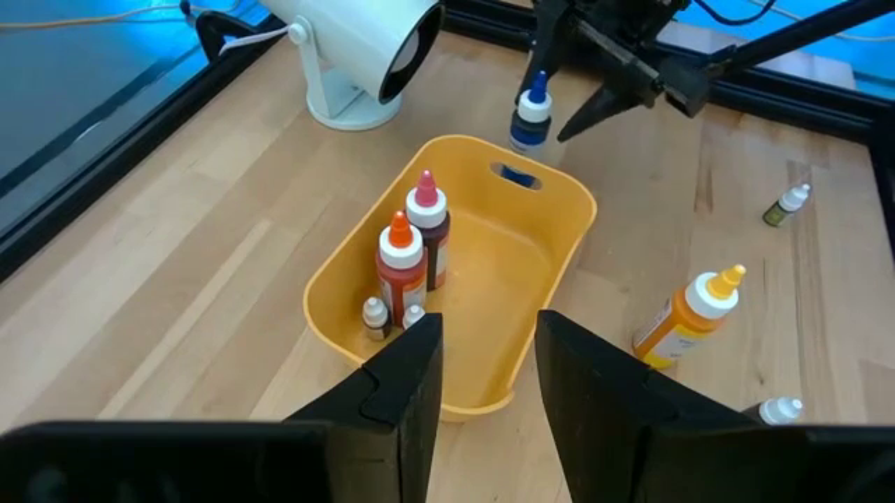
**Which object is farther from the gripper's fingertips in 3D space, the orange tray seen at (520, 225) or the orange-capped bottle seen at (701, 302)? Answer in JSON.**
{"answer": "orange tray"}

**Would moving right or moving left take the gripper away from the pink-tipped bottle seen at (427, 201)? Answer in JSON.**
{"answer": "right"}

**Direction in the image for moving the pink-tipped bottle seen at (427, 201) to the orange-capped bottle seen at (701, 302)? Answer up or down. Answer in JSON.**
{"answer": "down"}

